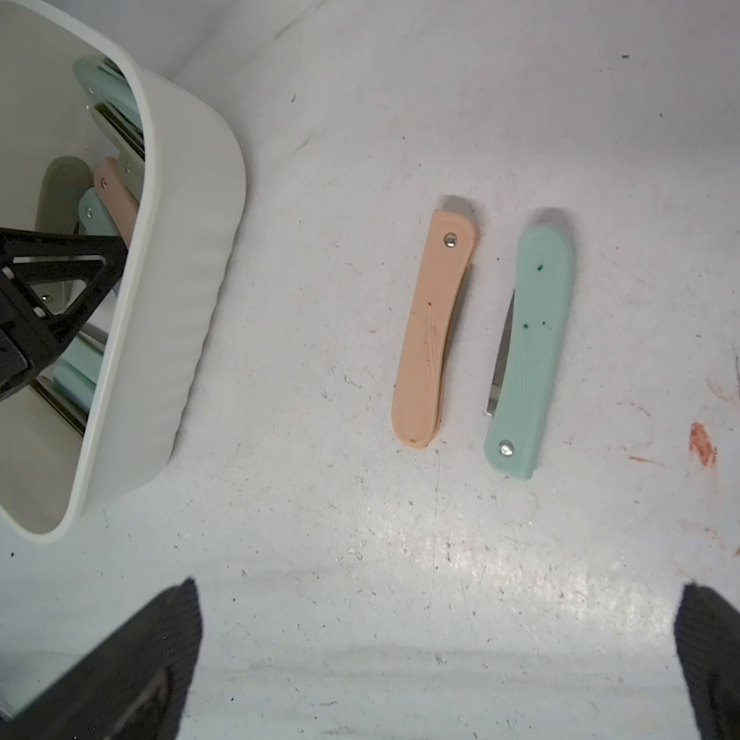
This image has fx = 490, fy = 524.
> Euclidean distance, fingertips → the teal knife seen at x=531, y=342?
118 millimeters
